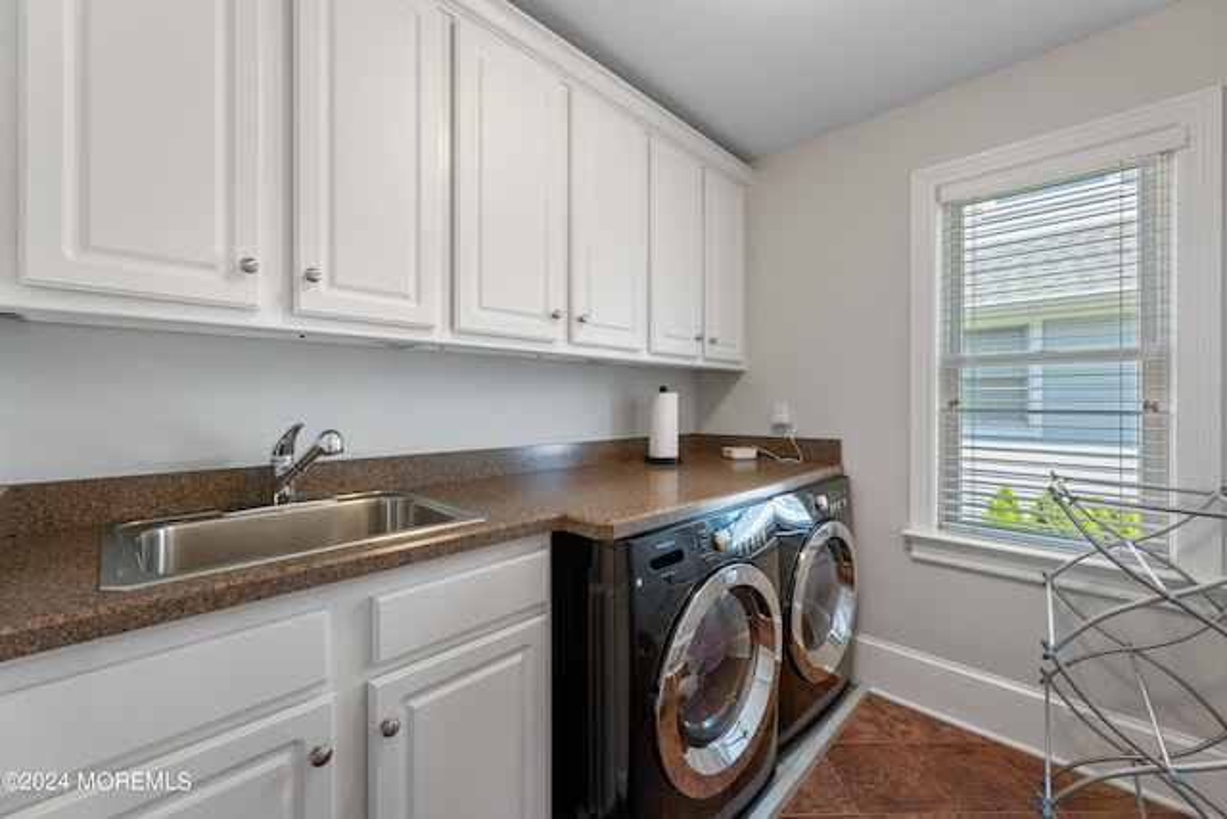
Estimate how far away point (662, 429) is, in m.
2.193
